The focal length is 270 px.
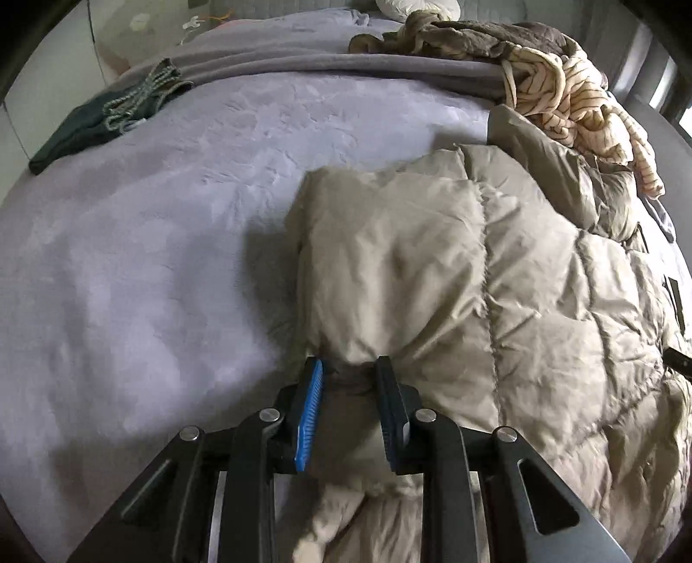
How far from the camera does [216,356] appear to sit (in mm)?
120

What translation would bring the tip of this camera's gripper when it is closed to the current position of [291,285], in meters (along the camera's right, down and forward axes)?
(-0.029, -0.039, 0.012)

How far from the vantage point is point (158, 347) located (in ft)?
0.383

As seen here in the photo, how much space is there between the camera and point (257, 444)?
0.197ft

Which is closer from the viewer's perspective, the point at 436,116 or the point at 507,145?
the point at 507,145

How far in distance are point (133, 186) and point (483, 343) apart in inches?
10.85

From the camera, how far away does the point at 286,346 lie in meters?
0.128

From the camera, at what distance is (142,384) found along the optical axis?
10.6 centimetres

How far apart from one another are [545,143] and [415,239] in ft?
0.601

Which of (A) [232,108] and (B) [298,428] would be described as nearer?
(B) [298,428]

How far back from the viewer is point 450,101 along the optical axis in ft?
0.936

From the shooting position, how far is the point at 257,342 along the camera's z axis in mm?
126

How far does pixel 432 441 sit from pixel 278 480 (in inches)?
3.22

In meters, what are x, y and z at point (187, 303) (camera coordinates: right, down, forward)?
(-0.088, 0.006, 0.129)

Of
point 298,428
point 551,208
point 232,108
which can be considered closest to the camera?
point 298,428

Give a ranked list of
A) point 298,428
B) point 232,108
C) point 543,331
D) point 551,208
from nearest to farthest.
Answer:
point 298,428 < point 543,331 < point 551,208 < point 232,108

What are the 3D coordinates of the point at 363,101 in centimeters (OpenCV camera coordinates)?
(2.0, -21.6, 24.5)

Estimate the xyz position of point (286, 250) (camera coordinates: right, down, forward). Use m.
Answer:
(-0.034, -0.025, 0.151)

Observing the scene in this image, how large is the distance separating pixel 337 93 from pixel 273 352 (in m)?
0.290

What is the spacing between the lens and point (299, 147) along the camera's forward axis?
0.635 ft

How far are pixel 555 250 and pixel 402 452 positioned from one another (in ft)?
0.510

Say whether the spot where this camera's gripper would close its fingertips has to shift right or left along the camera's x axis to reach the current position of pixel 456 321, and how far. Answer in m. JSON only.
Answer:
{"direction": "right", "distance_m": 0.048}

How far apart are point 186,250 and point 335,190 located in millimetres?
97

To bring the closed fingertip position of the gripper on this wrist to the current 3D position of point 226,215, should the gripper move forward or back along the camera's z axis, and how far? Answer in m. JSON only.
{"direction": "forward", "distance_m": 0.026}

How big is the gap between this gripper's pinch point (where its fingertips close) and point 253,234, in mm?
92

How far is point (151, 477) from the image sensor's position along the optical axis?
44mm

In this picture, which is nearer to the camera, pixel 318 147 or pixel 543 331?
pixel 543 331
